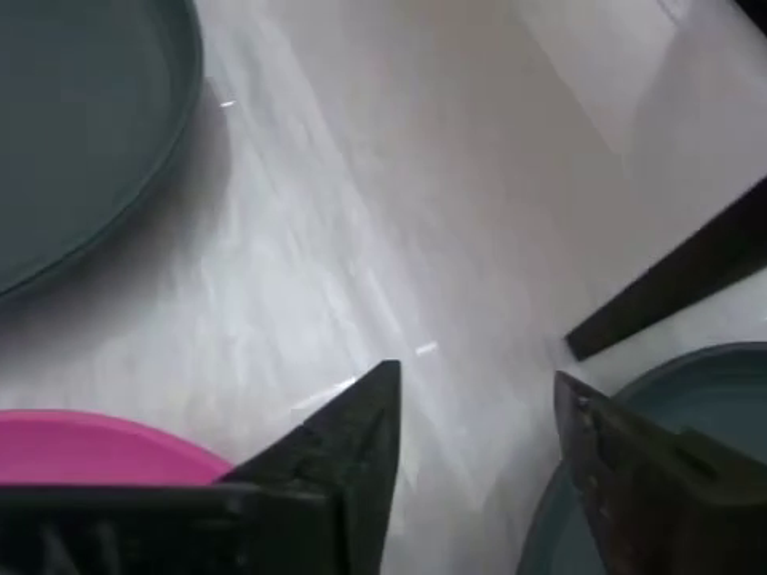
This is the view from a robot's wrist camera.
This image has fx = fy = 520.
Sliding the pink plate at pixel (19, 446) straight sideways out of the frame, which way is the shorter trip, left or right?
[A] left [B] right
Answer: A
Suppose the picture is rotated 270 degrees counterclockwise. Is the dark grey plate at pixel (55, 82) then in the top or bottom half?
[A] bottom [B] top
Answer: B
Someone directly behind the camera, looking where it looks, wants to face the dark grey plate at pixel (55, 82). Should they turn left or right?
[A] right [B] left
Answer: B
